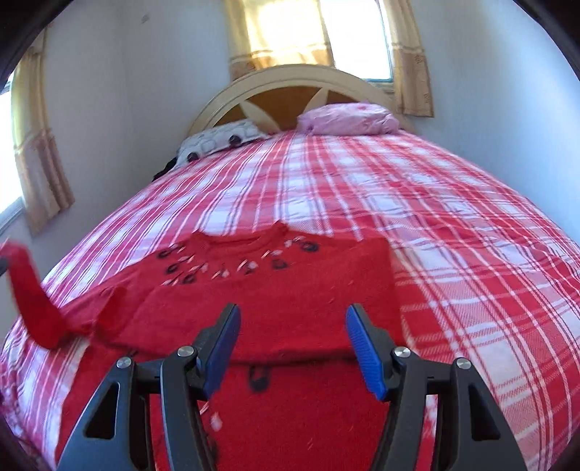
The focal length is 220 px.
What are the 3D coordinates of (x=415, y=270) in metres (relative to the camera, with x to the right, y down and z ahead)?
(0.149, 0.025, 0.241)

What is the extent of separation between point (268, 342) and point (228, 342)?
0.319ft

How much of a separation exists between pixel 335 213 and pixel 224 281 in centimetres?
22.1

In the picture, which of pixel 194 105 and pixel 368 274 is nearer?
pixel 368 274

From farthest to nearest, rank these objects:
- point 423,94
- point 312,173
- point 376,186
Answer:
1. point 423,94
2. point 312,173
3. point 376,186

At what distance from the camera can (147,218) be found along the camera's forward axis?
1.749 ft

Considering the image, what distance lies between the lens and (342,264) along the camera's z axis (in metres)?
0.263

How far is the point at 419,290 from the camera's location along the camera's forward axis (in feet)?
0.700

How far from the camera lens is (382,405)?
0.117m

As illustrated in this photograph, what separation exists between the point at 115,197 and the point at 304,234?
1.866 metres

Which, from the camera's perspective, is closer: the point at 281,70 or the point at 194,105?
the point at 281,70

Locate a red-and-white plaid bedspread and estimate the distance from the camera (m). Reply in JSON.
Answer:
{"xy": [417, 203], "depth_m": 0.377}

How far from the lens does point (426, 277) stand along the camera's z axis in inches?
8.98

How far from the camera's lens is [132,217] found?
0.576 metres

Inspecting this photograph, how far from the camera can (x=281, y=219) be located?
0.390 meters

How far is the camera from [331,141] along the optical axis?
0.942 meters

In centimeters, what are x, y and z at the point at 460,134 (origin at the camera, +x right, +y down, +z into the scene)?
(145.3, -100.0, 133.1)

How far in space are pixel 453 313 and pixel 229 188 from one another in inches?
22.66
